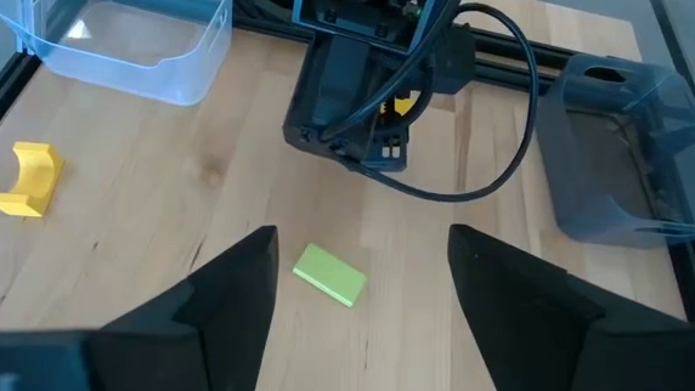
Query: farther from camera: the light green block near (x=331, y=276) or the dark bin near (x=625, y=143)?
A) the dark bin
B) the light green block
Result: A)
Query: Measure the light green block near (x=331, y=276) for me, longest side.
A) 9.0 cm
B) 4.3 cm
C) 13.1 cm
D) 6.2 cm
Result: D)
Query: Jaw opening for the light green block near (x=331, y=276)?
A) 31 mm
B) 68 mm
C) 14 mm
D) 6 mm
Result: A)
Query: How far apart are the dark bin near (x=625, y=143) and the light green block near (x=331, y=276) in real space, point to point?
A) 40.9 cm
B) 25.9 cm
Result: A)
